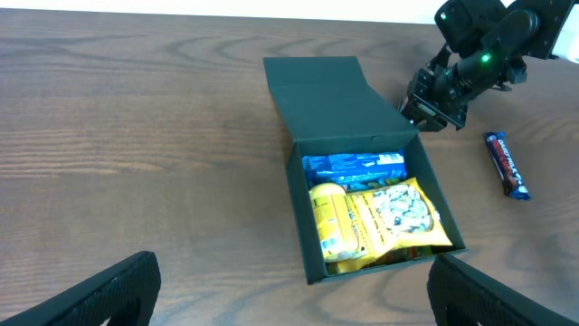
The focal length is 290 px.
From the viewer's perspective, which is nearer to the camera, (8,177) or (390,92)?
(8,177)

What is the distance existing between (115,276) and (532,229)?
628 mm

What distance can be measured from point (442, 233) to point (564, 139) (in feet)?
1.455

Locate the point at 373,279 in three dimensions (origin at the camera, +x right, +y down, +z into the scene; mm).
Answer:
(115, 164, 415)

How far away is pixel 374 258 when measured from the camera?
37.6 cm

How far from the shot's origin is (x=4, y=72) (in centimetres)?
46.6

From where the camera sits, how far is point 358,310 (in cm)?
39.3

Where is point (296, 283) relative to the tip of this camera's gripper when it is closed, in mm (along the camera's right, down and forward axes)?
(7, 128, 300)

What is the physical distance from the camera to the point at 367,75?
1.964ft

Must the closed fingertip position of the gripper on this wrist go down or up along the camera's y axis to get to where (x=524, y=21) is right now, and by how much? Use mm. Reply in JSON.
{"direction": "up", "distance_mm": 180}

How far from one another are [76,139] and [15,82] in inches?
5.90

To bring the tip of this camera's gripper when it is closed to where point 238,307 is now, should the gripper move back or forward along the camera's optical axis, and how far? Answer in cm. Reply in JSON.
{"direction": "forward", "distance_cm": 27.5}

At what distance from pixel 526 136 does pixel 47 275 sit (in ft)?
2.743

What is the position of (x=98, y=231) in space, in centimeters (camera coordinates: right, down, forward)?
(-25.5, 8.9, 38.3)

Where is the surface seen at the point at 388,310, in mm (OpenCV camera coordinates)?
(132, 200, 399)

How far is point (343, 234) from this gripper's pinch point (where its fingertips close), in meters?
0.277

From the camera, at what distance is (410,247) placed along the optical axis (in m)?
0.399

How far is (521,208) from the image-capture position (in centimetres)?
51.2

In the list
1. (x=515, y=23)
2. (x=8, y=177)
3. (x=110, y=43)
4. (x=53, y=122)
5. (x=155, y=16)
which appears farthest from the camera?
(x=155, y=16)

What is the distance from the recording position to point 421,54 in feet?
2.162

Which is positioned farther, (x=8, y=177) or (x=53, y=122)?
(x=53, y=122)

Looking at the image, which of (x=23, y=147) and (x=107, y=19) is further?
(x=107, y=19)

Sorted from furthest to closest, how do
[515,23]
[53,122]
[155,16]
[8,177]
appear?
[155,16] > [53,122] > [8,177] > [515,23]

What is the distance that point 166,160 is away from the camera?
0.443 metres

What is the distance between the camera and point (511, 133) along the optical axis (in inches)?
23.31

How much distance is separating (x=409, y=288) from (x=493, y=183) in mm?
267

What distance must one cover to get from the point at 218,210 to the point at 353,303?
226mm
